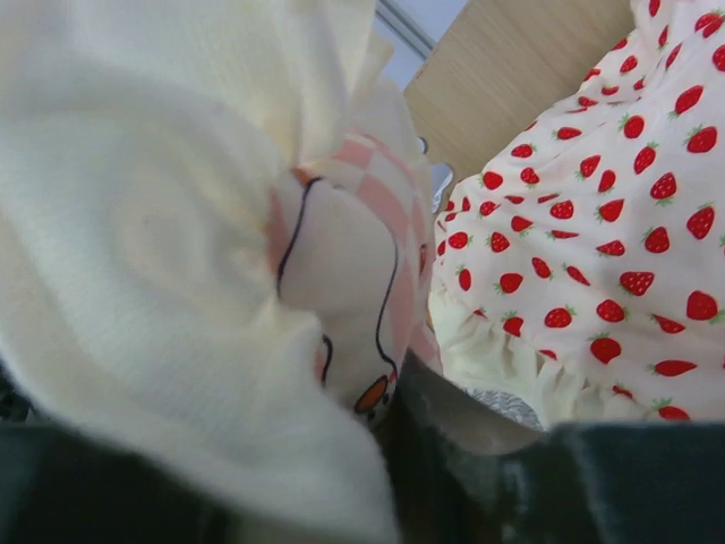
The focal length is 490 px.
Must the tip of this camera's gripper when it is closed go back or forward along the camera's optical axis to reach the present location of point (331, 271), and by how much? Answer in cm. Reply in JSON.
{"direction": "back", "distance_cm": 6.2}

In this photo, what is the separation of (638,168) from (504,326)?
0.13m

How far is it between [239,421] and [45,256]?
3.3 centimetres

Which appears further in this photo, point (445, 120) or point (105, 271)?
point (445, 120)

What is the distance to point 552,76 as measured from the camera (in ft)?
1.64

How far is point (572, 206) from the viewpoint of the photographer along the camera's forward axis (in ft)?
1.13

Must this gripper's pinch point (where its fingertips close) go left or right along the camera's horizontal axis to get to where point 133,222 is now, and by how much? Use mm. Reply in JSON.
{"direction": "left", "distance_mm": 22}

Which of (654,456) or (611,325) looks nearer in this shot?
(654,456)

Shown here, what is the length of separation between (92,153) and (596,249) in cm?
29.9

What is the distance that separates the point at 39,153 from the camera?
0.06 metres

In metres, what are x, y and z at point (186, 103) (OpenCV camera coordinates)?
(-0.027, -0.026, 0.073)

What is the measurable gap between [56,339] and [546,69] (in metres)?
0.53

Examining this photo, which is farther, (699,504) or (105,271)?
(105,271)

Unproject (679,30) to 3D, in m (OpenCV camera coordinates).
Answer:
(0.240, -0.184, 0.384)

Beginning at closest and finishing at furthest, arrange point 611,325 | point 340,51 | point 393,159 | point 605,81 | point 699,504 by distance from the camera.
point 699,504 → point 340,51 → point 393,159 → point 611,325 → point 605,81

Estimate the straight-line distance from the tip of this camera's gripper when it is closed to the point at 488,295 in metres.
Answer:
0.24

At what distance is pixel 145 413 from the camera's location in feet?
0.20

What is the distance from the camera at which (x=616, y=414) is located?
0.27 m

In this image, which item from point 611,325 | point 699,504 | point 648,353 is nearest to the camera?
point 699,504

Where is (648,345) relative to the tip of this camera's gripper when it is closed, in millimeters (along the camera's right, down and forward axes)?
(169, 21, 132)

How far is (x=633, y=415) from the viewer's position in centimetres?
25.8

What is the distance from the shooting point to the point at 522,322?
1.121 feet

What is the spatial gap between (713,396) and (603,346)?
66 millimetres

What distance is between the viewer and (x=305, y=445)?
0.207 ft

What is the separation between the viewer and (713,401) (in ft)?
0.76

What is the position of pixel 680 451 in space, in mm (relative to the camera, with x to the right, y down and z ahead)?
(21, 12, 33)
